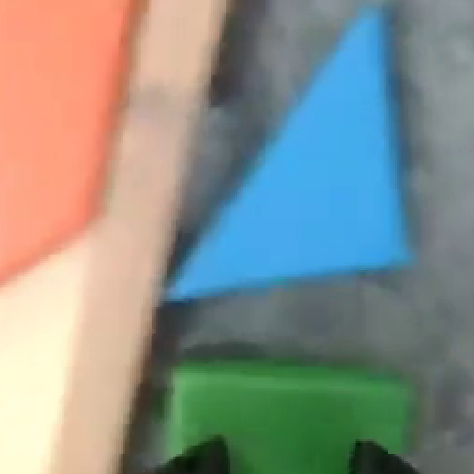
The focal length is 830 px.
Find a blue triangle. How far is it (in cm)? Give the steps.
Position in the image: (316, 190)
Edge pixels: (265, 145), (408, 245)
Size in pixels = sqrt((408 - 265)**2 + (245 - 145)**2) = 174 px
True size ~ 2.3 cm
Depth = focal length * true size / size in pixels = 830 * 2.3 / 174 = 11.0 cm
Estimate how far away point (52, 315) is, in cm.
11.6
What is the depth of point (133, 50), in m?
0.103
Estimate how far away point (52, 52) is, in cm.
10.1
